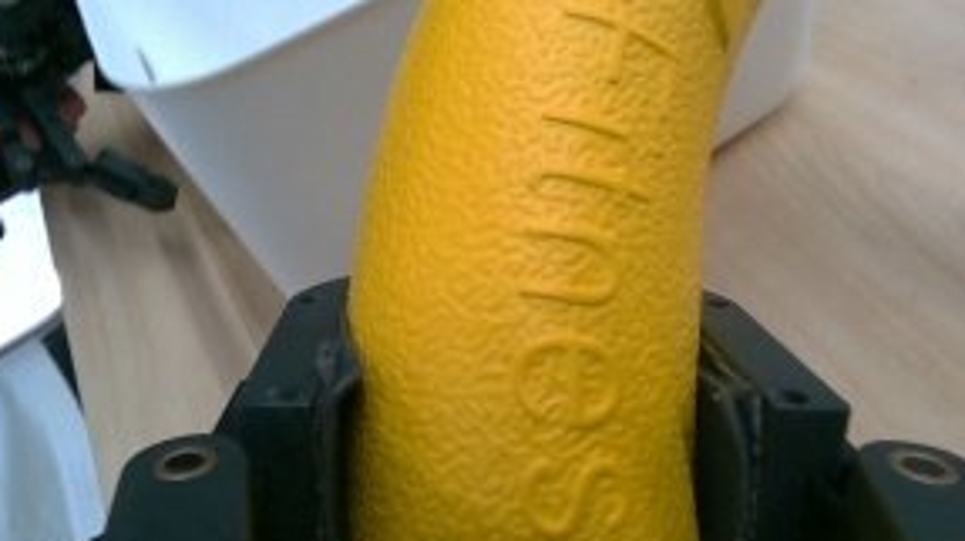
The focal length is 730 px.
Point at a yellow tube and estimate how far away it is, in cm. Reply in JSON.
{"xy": [522, 300], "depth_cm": 7.4}
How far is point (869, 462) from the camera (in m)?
0.07
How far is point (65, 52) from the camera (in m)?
0.37
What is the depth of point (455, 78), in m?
0.08
